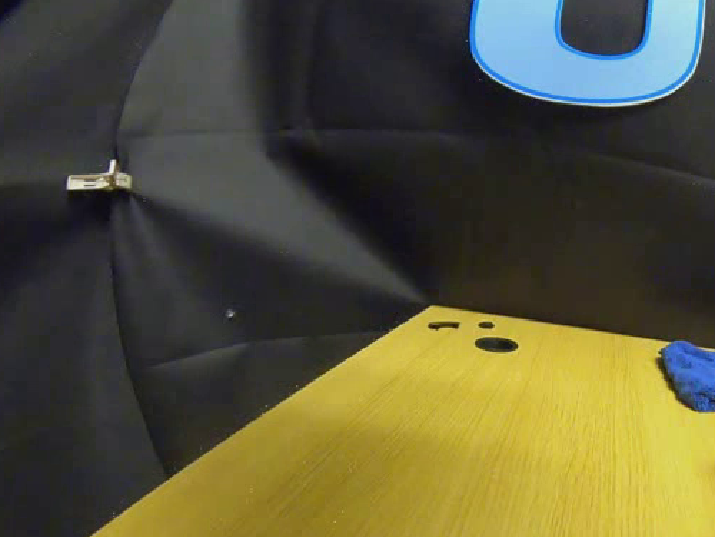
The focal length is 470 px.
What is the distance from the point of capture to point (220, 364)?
26.22 inches

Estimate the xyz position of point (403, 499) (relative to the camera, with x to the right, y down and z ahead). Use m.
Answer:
(0.020, 0.163, 0.253)

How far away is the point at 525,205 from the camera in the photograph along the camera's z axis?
56.6cm

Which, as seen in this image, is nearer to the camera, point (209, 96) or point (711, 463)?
point (711, 463)

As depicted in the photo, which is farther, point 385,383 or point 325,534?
point 385,383

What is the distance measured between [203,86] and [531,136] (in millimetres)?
490

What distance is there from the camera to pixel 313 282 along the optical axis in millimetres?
704

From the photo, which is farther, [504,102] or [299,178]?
[299,178]

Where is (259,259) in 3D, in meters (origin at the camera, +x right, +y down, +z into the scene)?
(-0.151, -0.019, 0.687)

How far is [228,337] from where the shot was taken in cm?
67.6

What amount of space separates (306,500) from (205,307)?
458 mm

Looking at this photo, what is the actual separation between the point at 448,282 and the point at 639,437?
1.303 feet

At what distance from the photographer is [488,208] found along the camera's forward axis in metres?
0.593

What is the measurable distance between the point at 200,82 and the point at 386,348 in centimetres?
53.4

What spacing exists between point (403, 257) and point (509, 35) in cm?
38.6

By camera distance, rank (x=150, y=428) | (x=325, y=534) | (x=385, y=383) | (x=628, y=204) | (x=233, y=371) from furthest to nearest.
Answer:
(x=233, y=371) → (x=150, y=428) → (x=628, y=204) → (x=385, y=383) → (x=325, y=534)

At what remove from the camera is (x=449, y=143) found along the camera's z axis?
0.585 m

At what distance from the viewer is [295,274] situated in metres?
0.700

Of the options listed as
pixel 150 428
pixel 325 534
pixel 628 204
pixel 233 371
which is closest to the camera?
pixel 325 534

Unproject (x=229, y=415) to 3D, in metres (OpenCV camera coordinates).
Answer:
(-0.215, 0.240, 0.662)

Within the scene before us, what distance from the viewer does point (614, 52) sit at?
43.9 centimetres

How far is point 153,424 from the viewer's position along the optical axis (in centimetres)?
59.7

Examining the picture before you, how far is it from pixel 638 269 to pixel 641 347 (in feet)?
0.414
